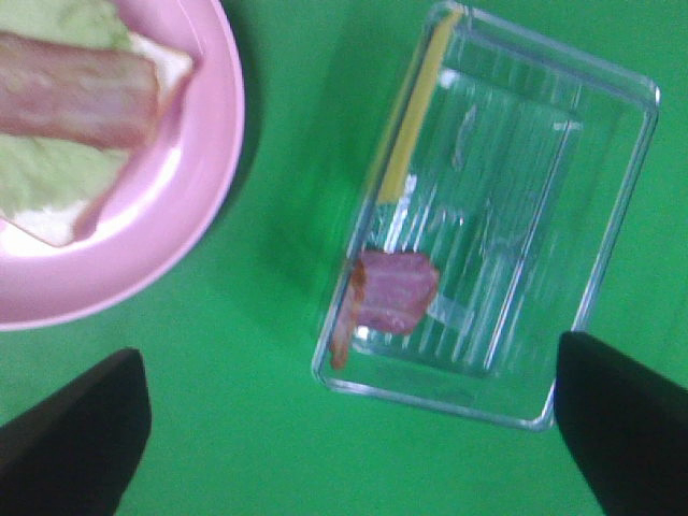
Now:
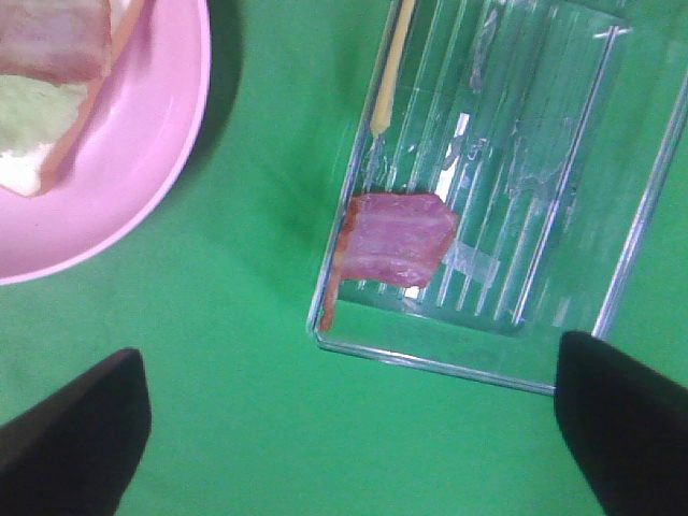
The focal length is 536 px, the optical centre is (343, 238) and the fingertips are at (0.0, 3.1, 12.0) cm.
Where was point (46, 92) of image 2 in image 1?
[90, 156]
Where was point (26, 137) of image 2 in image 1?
[66, 193]
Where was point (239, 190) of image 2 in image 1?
[248, 247]
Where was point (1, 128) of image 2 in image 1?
[43, 185]
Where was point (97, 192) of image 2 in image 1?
[121, 245]
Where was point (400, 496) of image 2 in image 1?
out of view
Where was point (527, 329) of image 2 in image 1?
[496, 372]
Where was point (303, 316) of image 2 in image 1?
[302, 357]
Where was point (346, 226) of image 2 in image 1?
[354, 279]
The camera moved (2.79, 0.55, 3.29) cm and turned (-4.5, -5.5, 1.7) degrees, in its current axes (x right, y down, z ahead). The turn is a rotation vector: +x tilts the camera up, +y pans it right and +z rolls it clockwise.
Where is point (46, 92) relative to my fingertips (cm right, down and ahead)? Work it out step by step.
Match in image 1: (90, 156)
Lens distortion: small
Corrected for the turn = (90, 156) rotated by (4.5, 5.5, -1.7) degrees = (144, 123)
Parallax in x = 144 − 46 = 98 px
Pixels from centre = 144 − 343 = -199 px
Depth = (focal length × move right − pixels from centre × move ahead) ÷ parallax = (536 × 2.79 − (-199) × 3.29) ÷ 98 = (1495.44 − (-654.71)) ÷ 98 = 2150.15 ÷ 98 = 21.9 cm
Right of the camera ≈ -11.9 cm
Down from the camera ≈ -5.9 cm
From the fingertips = (right, down, depth) − fingertips = (-11.9, -5.9, 21.9) − (0.0, 3.1, 12.0) = (-11.9, -9.0, 9.9) cm
Would the fingertips close on that exact spot? no
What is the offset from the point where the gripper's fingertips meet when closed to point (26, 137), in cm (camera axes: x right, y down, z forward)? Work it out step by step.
Match in image 1: (66, 193)
Lens distortion: small
Corrected for the turn = (66, 193) rotated by (4.5, 5.5, -1.7) degrees = (124, 160)
Parallax in x = 124 − 26 = 98 px
Pixels from centre = 124 − 343 = -219 px
Depth = (focal length × move right − pixels from centre × move ahead) ÷ parallax = (536 × 2.79 − (-219) × 3.29) ÷ 98 = (1495.44 − (-720.51)) ÷ 98 = 2215.95 ÷ 98 = 22.6 cm
Right of the camera = (x − centre x) × depth ÷ focal length = (26 − 343) × 22.6 ÷ 536 = -13.4 cm
Down from the camera = (y − centre y) × depth ÷ focal length = (137 − 238) × 22.6 ÷ 536 = -4.3 cm
From the fingertips = (right, down, depth) − fingertips = (-13.4, -4.3, 22.6) − (0.0, 3.1, 12.0) = (-13.4, -7.4, 10.6) cm
Would the fingertips close on that exact spot? no
